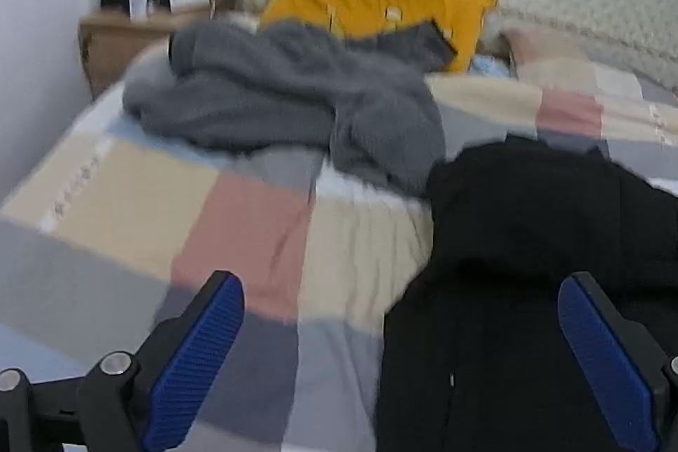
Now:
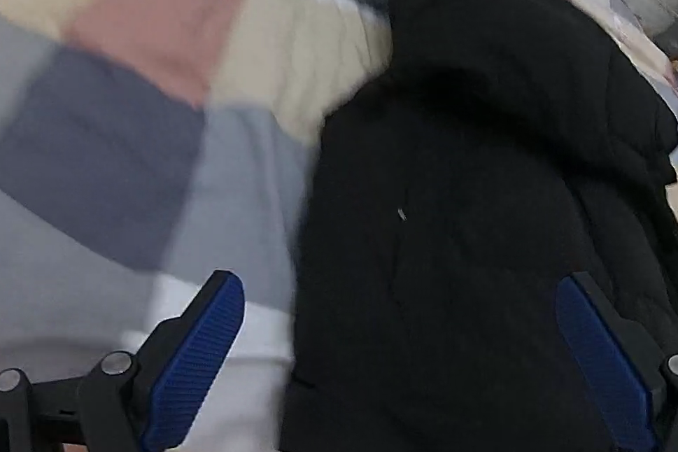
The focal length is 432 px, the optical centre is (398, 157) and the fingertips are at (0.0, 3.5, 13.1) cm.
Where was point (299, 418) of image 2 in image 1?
out of view
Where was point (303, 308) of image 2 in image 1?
out of view
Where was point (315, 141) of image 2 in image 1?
[380, 334]
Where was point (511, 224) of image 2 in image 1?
[543, 367]
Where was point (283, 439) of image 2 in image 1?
out of view
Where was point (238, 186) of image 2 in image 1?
[328, 378]
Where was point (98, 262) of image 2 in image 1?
[234, 440]
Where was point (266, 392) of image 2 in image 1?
out of view
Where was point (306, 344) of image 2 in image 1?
out of view
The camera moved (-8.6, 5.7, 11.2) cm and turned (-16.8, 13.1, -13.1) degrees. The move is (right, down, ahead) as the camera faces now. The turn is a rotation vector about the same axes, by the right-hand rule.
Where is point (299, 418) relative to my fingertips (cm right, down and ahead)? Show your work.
Match in image 1: out of view, so can't triangulate
Depth ≈ 21.3 cm
Right of the camera ≈ -5.7 cm
Down from the camera ≈ 15.1 cm
Offset = (right, down, depth) − fingertips = (-5.7, 15.1, 21.3) − (0.0, 3.5, 13.1) = (-5.7, 11.6, 8.2) cm
Is that point where the fingertips would close? no
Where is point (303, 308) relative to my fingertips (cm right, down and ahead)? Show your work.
Match in image 1: out of view, so can't triangulate
Depth ≈ 26.5 cm
Right of the camera ≈ -6.2 cm
Down from the camera ≈ 9.8 cm
Offset = (right, down, depth) − fingertips = (-6.2, 9.8, 26.5) − (0.0, 3.5, 13.1) = (-6.2, 6.3, 13.4) cm
Is that point where the fingertips would close? no
